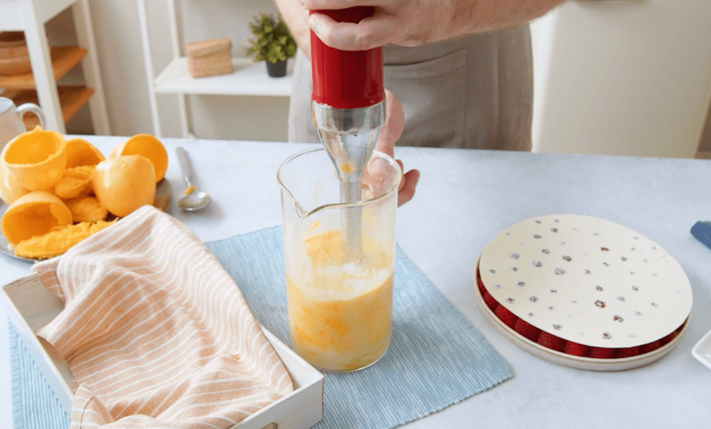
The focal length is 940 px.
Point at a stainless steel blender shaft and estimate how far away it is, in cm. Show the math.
Position in the image: (349, 156)
Edge pixels: (348, 109), (352, 253)
Apparent size = √((352 - 348)² + (253 - 109)²) = 144 px
Real size ≈ 11.2 cm
Distance from the camera = focal length · real size / apparent size = 940 · 11.2 / 144 = 73.1 cm
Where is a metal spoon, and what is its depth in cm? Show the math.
Position in the image: (191, 191)
Edge pixels: (179, 146), (196, 210)
Apparent size = √((196 - 179)² + (210 - 146)²) = 66 px
Real size ≈ 7.5 cm
Distance from the camera = focal length · real size / apparent size = 940 · 7.5 / 66 = 106.8 cm
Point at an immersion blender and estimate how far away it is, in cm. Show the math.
Position in the image: (348, 113)
Edge pixels: (343, 10), (354, 256)
Apparent size = √((354 - 343)² + (256 - 10)²) = 246 px
Real size ≈ 18.3 cm
Distance from the camera = focal length · real size / apparent size = 940 · 18.3 / 246 = 69.9 cm
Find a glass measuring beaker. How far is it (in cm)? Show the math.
Position in the image: (332, 266)
Edge pixels: (321, 147), (342, 369)
Apparent size = √((342 - 321)² + (369 - 147)²) = 223 px
Real size ≈ 18.9 cm
Distance from the camera = focal length · real size / apparent size = 940 · 18.9 / 223 = 79.7 cm
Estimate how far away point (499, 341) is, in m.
0.87
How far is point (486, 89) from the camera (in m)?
1.33
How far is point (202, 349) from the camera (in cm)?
81.2
